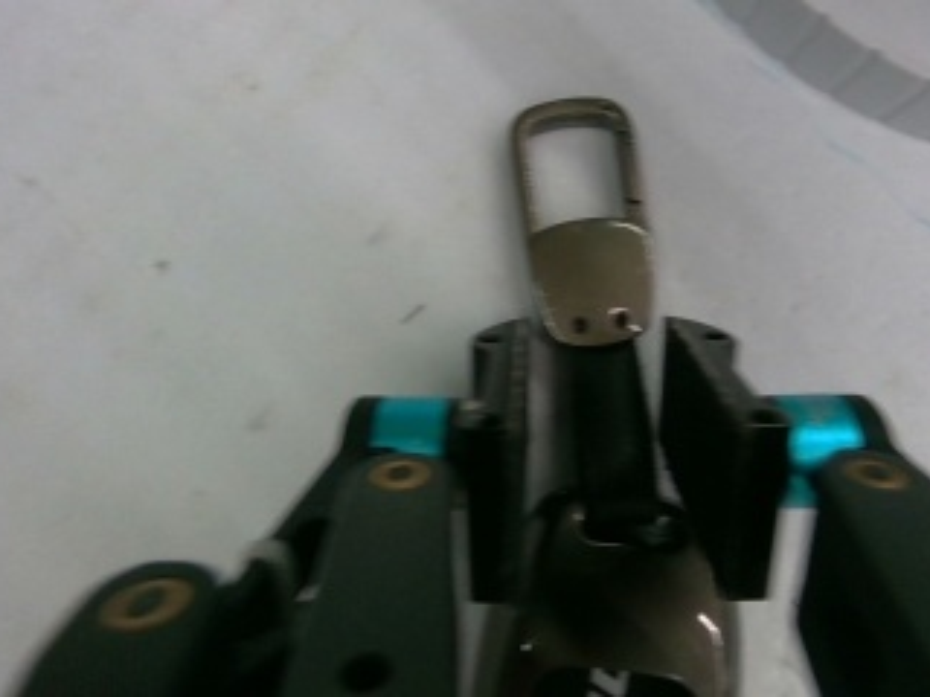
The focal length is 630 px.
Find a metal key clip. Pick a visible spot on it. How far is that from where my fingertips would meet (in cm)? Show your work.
Where the fingertips would meet: at (580, 384), depth ~ 11.2 cm
Metal key clip: at (588, 254), depth ~ 10.4 cm
Ahead = object depth - fingertip depth = 10.4 - 11.2 = -0.8 cm
Right of the fingertips ~ 0.1 cm
Down from the fingertips ~ -2.2 cm
Distance = sqrt(ahead**2 + right**2 + down**2) = sqrt((-0.8)**2 + 0.1**2 + (-2.2)**2) = 2.3 cm
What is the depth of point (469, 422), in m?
0.07
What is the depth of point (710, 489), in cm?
7.7
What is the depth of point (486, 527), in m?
0.07
